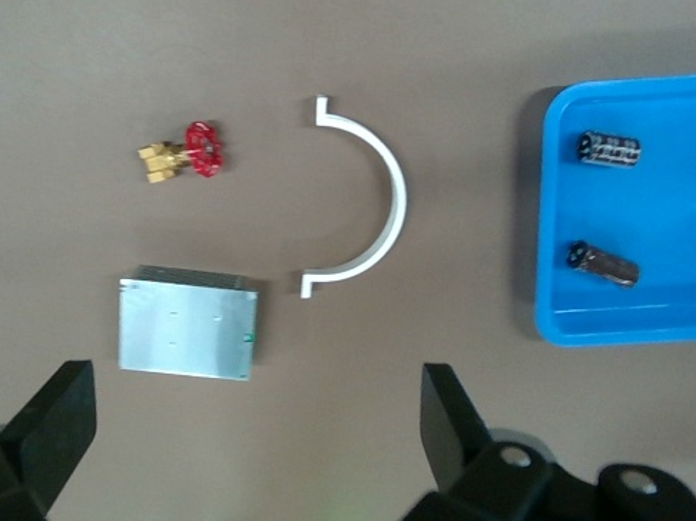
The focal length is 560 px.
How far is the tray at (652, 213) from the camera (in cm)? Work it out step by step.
True span ≈ 25.7 cm
Edge pixels: (640, 79), (640, 341)
Apparent span = 341 - 79 = 262 px
Distance = focal length * true span / apparent span = 560 * 25.7 / 262 = 54.9 cm
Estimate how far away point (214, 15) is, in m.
0.506
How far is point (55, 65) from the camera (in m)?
0.517
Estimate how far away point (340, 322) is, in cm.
57.8
